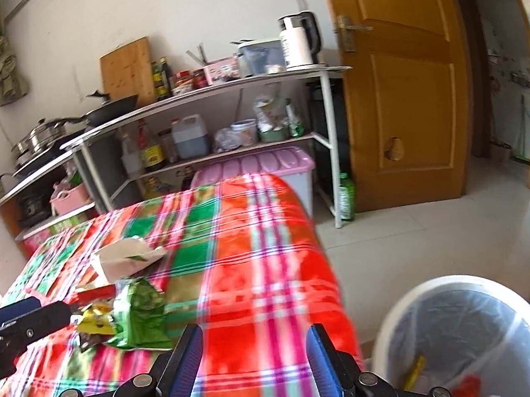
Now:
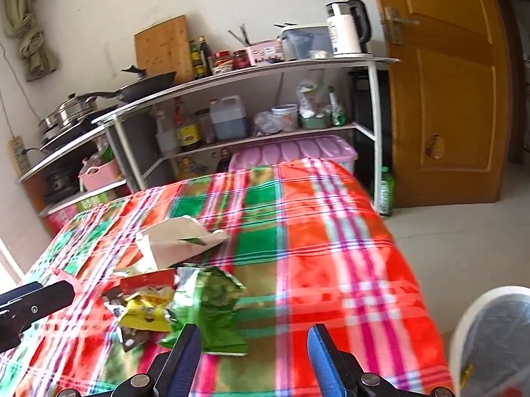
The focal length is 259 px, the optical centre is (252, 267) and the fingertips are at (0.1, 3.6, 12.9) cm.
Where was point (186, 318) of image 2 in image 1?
[122, 321]
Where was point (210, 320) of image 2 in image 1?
[142, 322]
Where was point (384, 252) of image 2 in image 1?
[301, 255]
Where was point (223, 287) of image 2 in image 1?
[150, 294]
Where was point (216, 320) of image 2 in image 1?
[147, 322]
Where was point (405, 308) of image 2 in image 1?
[313, 303]
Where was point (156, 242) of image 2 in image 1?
[106, 260]
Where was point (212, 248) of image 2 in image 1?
[153, 263]
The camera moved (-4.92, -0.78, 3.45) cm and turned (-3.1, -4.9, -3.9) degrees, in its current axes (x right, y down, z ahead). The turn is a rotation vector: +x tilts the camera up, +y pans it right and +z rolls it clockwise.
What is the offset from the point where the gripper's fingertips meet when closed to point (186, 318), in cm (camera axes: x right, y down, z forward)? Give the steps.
Same point in image 1: (122, 321)
Lens distortion: too large to triangulate
Depth by eye ≈ 17.2 cm
Right of the camera ≈ -4.5 cm
Down from the camera ≈ 3.5 cm
Offset = (right, down, depth) − fingertips = (-4.5, 3.5, 17.2) − (0.1, 3.6, 12.9) = (-4.6, -0.1, 4.3) cm
Between the fingers? no
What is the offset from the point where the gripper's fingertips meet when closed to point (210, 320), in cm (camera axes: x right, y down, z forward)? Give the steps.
Same point in image 1: (142, 322)
Lens distortion: too large to triangulate
Depth by eye ≈ 18.2 cm
Right of the camera = (x − centre x) × depth ÷ focal length = (210 − 252) × 18.2 ÷ 259 = -3.0 cm
Down from the camera = (y − centre y) × depth ÷ focal length = (320 − 267) × 18.2 ÷ 259 = 3.7 cm
Offset = (right, down, depth) − fingertips = (-3.0, 3.7, 18.2) − (0.1, 3.6, 12.9) = (-3.1, 0.1, 5.3) cm
Between the fingers? no
